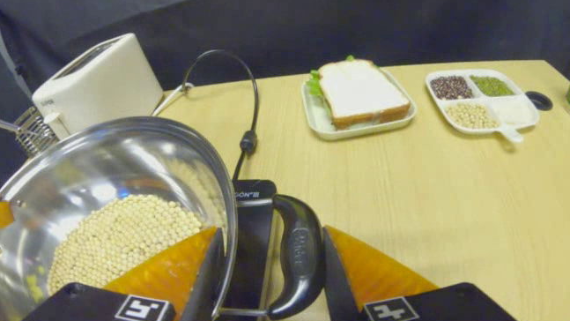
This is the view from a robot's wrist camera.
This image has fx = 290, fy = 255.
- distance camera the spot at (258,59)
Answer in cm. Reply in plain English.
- The z-distance from the camera to the spot at (258,59) is 58.2 centimetres.
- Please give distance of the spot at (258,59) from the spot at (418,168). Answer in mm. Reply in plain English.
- Measured point to point, the spot at (258,59) and the spot at (418,168) are 439 millimetres apart.
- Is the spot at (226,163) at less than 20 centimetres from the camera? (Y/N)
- N
